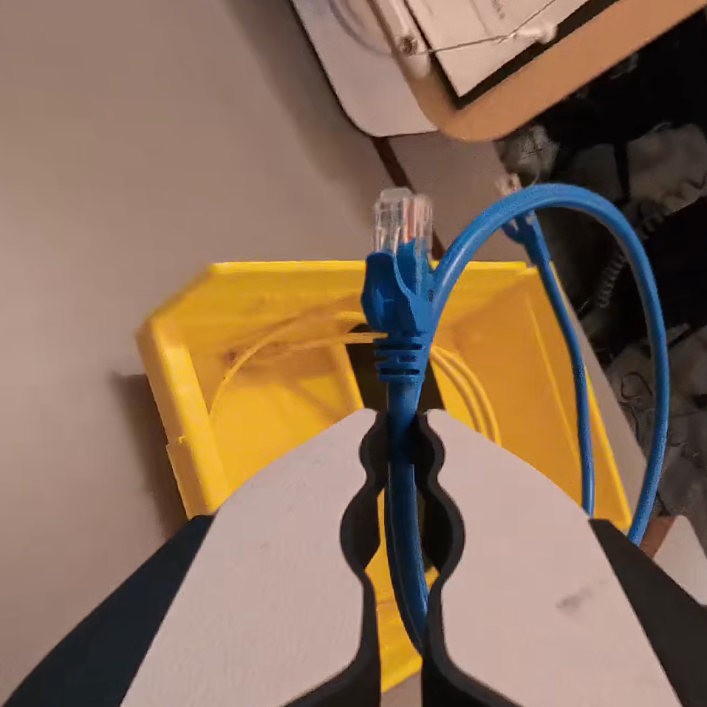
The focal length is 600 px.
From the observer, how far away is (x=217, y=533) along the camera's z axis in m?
0.090

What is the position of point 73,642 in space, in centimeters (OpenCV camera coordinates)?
(-3.5, 3.7, 7.2)

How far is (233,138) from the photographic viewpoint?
45.7 cm

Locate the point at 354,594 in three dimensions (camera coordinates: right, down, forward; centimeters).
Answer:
(0.0, 3.3, 7.7)

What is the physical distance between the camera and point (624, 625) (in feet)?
0.227

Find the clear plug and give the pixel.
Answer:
[401,222]

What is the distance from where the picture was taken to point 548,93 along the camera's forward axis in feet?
1.402

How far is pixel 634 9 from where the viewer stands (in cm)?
40.6

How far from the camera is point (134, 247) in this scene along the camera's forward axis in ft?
1.255

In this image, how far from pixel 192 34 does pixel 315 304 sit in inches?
9.09

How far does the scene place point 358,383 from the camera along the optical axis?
1.426 feet

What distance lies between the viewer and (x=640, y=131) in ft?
6.040

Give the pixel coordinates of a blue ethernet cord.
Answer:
(403, 353)
